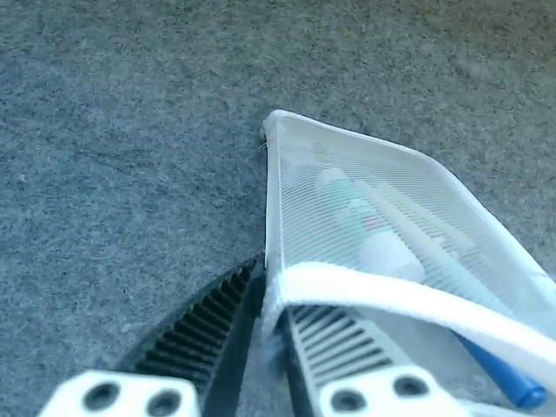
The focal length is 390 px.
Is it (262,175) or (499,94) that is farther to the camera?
(499,94)

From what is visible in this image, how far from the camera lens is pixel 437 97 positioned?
32.9 cm

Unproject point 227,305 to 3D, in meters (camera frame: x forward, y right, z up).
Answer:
(0.112, -0.015, -0.028)

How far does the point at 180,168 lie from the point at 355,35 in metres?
0.192

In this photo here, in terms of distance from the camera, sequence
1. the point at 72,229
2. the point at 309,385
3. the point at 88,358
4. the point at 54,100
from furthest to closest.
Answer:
the point at 54,100
the point at 72,229
the point at 88,358
the point at 309,385

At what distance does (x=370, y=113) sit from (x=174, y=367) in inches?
10.73

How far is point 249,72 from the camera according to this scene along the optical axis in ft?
1.023

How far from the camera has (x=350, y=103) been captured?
0.316 meters

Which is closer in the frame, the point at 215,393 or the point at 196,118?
the point at 215,393

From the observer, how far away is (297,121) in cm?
27.5

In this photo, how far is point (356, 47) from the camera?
33.5 cm

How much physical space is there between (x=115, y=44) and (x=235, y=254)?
189 millimetres

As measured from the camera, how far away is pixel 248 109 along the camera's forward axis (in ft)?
0.988

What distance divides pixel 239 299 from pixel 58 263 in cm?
18.3

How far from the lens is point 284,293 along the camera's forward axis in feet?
0.344

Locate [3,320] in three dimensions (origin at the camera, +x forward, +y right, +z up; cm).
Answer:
(23.3, -16.3, -6.7)

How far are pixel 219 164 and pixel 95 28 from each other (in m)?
0.150

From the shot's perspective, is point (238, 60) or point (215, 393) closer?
point (215, 393)

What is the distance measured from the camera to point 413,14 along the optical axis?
1.170 feet

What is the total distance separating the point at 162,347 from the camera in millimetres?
91

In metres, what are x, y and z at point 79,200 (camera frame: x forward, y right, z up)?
(0.262, -0.132, 0.005)

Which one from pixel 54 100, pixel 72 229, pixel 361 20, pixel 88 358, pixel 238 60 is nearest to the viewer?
pixel 88 358

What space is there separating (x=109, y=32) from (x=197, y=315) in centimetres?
28.4
